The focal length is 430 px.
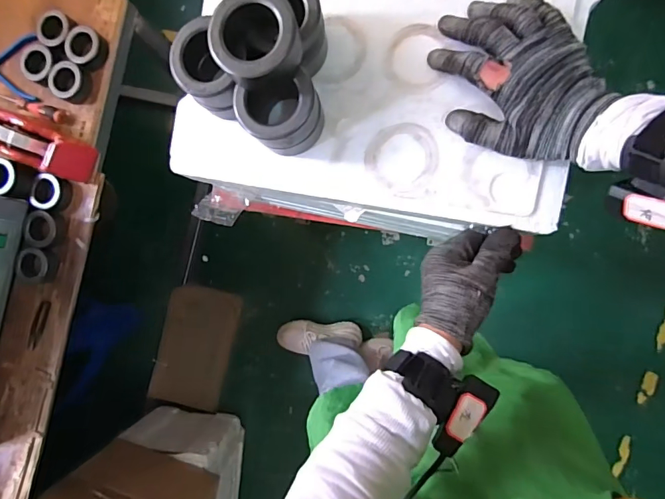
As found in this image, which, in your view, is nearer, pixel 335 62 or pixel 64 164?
pixel 335 62

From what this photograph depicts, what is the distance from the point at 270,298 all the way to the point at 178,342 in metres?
0.316

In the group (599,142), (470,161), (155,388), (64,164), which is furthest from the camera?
(155,388)

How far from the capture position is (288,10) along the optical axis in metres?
0.326

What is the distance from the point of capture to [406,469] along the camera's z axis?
13.24 inches

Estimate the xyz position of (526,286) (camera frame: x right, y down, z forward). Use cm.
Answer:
(59.8, 11.7, 141.3)

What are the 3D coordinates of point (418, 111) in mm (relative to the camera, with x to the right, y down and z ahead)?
(79, -128, 413)

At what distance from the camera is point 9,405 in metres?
0.772

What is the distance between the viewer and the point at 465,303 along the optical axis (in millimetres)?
379

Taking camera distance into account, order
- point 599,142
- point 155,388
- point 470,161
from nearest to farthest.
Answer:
1. point 599,142
2. point 470,161
3. point 155,388

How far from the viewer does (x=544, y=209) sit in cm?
40.4

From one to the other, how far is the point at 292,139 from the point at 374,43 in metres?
0.133

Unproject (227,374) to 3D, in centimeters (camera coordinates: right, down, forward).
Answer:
(-33.9, 40.1, 137.1)

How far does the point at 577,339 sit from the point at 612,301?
0.147m

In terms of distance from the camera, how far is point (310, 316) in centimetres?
137.2

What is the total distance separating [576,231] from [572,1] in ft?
3.482

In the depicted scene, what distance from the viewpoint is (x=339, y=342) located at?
4.039ft

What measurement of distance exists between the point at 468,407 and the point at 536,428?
0.112 m

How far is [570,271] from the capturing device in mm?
1352

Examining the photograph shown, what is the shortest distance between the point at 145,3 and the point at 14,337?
1.245 meters

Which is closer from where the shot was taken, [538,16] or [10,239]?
[538,16]

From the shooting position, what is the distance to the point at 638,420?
1300 mm

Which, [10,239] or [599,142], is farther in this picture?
[10,239]
